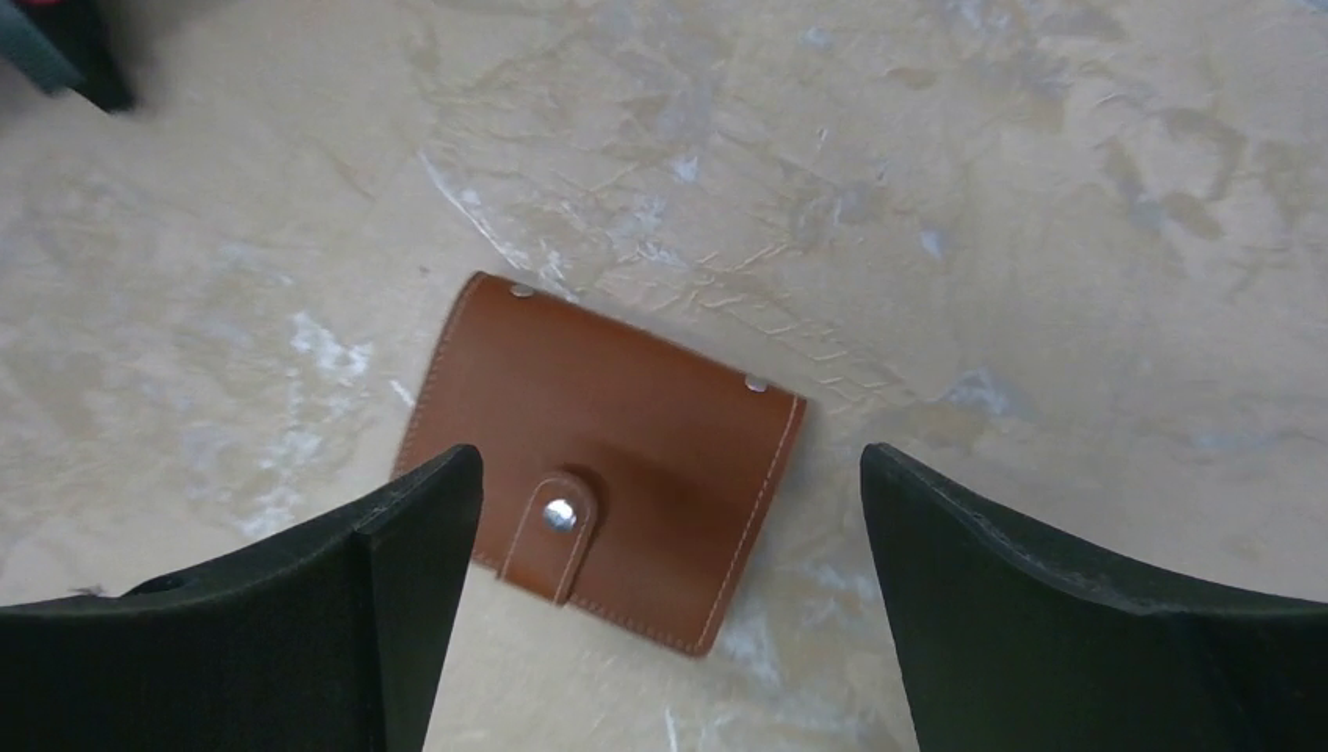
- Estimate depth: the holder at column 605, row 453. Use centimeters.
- Roughly 18.6 cm.
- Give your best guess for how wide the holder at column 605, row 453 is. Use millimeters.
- Roughly 102 mm.
